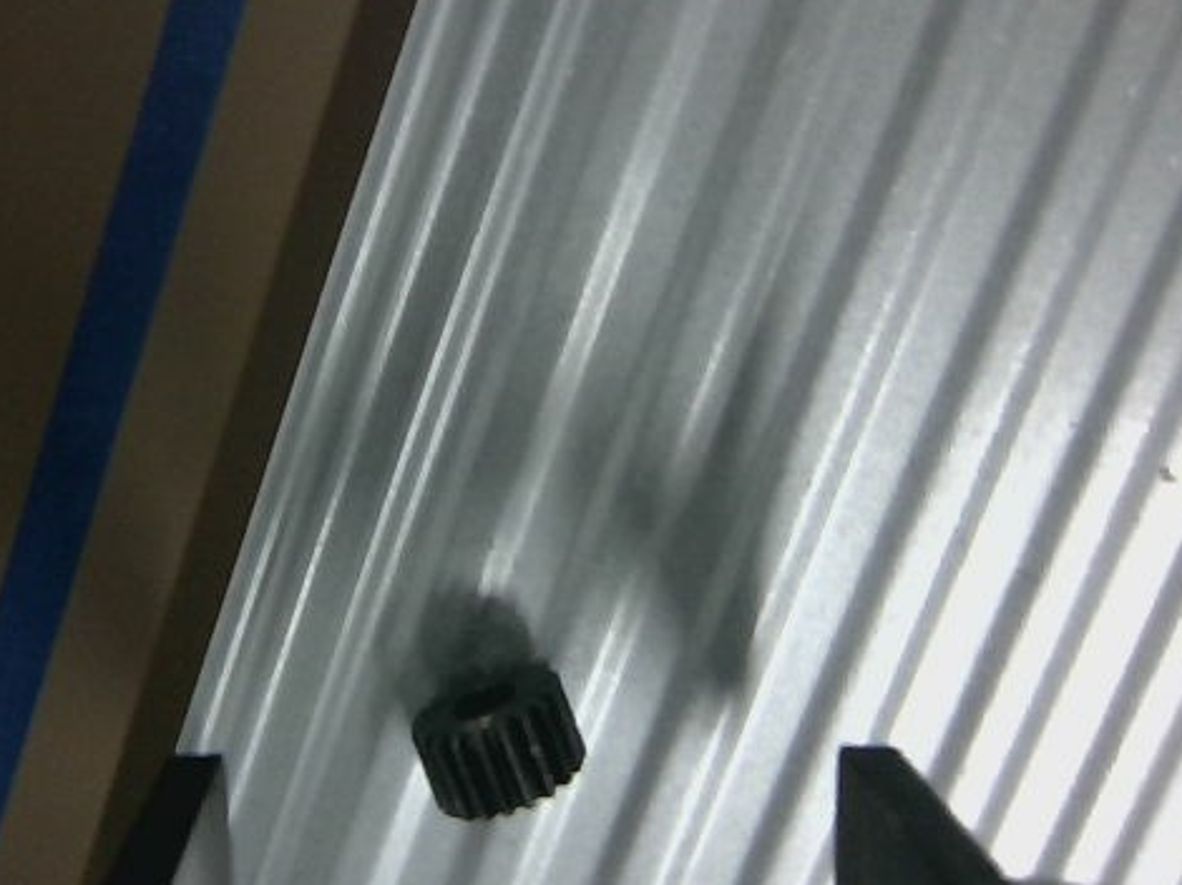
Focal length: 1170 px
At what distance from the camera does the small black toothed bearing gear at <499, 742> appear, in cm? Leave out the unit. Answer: 15.3
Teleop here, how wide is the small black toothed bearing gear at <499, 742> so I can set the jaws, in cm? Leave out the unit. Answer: 2.1
